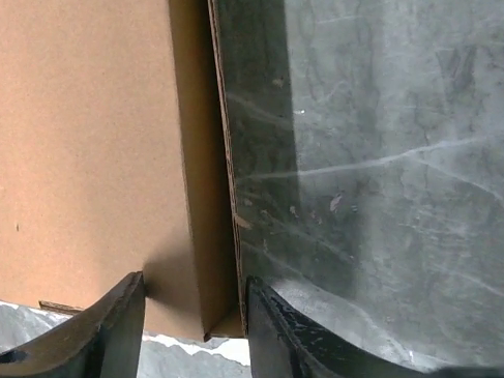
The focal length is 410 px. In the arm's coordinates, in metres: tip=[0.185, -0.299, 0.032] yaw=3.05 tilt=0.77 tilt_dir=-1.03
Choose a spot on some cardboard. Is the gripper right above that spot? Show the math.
Cardboard: pixel (80, 84)
Going straight down, the gripper lands at: (203, 283)
Offset right in the image ≈ -0.040 m
Offset up in the image ≈ 0.070 m
Image right, in the arm's axes = (cos(yaw), sin(yaw)) = (cos(3.05), sin(3.05)) = (-0.996, 0.091)
Image up, in the arm's axes = (-sin(yaw), cos(yaw)) = (-0.091, -0.996)
Move = offset right * image right + offset up * image up = -0.040 * (-0.996, 0.091) + 0.070 * (-0.091, -0.996) = (0.033, -0.073) m
Goal = tip + move = (0.185, -0.299) + (0.033, -0.073) = (0.218, -0.372) m
Length of the move = sqrt(0.033^2 + (-0.073)^2) = 0.080 m
Lined up (within 0.02 m)? 0.080 >= 0.02, so no
